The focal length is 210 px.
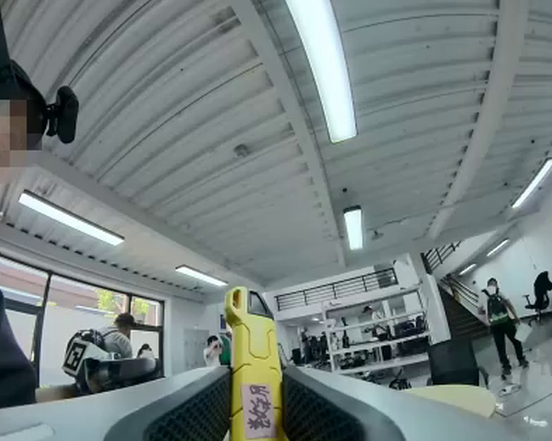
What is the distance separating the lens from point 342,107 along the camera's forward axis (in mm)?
1275

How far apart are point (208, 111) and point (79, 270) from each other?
341.2cm

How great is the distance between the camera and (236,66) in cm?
129.6

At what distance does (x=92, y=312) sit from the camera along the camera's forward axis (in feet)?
8.874

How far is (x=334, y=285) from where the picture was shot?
30.619ft

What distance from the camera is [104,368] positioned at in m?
0.219

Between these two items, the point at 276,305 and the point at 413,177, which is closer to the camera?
the point at 413,177

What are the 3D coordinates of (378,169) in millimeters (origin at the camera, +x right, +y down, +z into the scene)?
(1152, -603, 2339)

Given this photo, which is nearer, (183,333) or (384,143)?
(384,143)

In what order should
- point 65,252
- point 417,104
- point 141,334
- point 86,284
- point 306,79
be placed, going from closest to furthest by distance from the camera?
point 306,79, point 417,104, point 65,252, point 86,284, point 141,334

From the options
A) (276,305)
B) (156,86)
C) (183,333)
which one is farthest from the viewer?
(276,305)

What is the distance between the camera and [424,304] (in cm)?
338.4

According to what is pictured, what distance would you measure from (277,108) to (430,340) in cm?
435.5

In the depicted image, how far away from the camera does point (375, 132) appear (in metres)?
1.913

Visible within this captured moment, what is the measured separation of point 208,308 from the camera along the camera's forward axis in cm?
527.6

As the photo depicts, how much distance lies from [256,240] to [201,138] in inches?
75.37

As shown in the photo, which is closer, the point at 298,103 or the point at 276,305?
the point at 298,103

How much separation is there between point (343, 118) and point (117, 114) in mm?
1593

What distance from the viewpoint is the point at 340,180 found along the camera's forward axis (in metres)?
2.420

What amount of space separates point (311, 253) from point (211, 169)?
2.647 m

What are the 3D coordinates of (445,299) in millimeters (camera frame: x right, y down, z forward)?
(6124, 2511, 6166)

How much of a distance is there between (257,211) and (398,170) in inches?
69.26

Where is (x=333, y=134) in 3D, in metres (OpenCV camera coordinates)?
(0.395, -0.599, 1.447)
